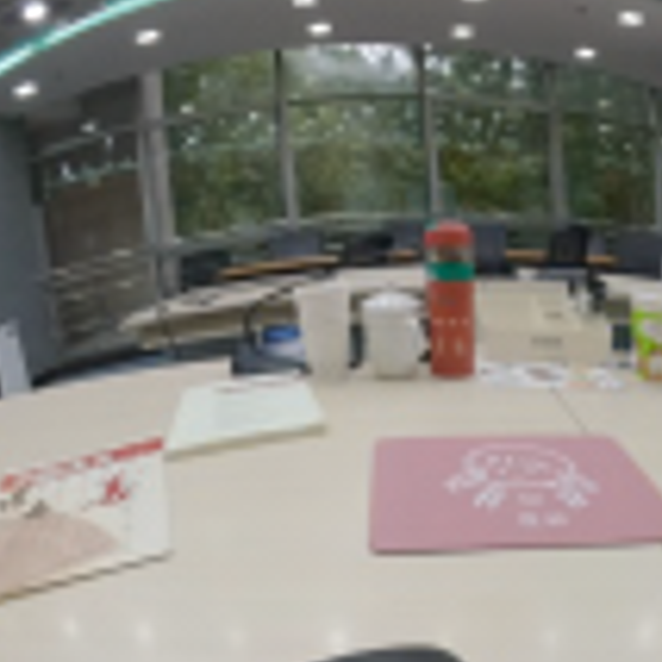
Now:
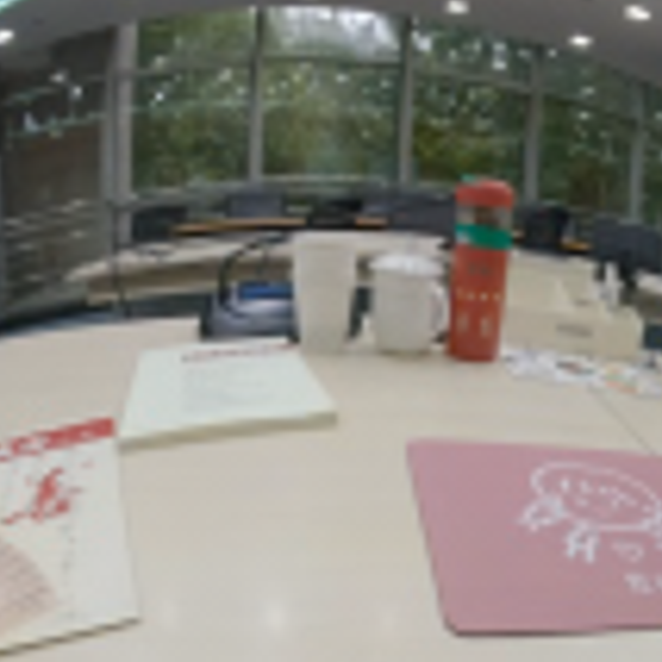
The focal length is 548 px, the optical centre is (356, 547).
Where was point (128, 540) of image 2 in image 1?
[168, 512]
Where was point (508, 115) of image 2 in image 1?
[535, 134]
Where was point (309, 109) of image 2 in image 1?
[341, 144]
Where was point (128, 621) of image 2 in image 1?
[167, 553]
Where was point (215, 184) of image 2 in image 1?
[256, 226]
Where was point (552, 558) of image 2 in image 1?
[462, 507]
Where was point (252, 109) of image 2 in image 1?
[282, 149]
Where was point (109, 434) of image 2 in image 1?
[158, 448]
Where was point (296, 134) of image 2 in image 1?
[333, 169]
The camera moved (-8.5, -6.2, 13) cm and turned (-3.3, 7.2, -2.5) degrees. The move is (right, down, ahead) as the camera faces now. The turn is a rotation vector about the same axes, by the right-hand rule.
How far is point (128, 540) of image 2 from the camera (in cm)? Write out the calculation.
Same point in image 1: (168, 512)
Lens distortion: too large to triangulate
Depth ≈ 31.4 cm
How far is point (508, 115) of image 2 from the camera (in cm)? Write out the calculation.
Same point in image 1: (535, 134)
Lens distortion: too large to triangulate
Depth ≈ 392.1 cm
